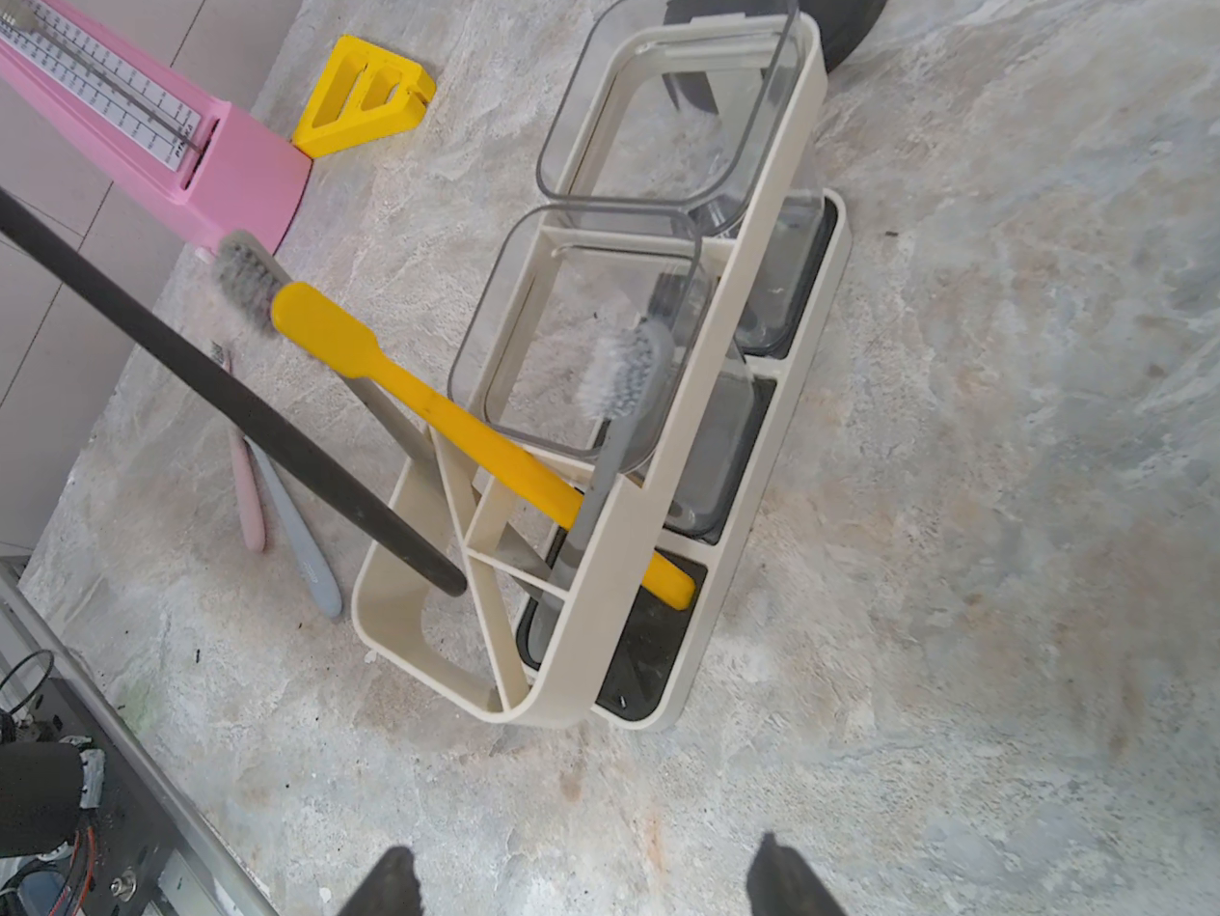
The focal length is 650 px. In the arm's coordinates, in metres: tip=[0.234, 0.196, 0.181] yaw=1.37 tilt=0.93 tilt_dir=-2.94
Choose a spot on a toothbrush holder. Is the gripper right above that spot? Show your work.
Toothbrush holder: at (560, 705)
Going straight down, the gripper lands at: (809, 818)
Gap right in the picture ≈ -0.047 m
Gap up in the picture ≈ 0.030 m
Picture right, in the arm's axes = (cos(yaw), sin(yaw)) = (cos(1.37), sin(1.37)) = (0.199, 0.980)
Picture up, in the arm's axes = (-sin(yaw), cos(yaw)) = (-0.980, 0.199)
Move = gap right * picture right + gap up * picture up = -0.047 * (0.199, 0.980) + 0.030 * (-0.980, 0.199) = (-0.039, -0.040) m
Target = tip + move = (0.234, 0.196) + (-0.039, -0.040) = (0.195, 0.156) m
Distance to move = sqrt((-0.039)^2 + (-0.040)^2) = 0.056 m
Lined up (within 0.02 m)? 0.056 >= 0.02, so no
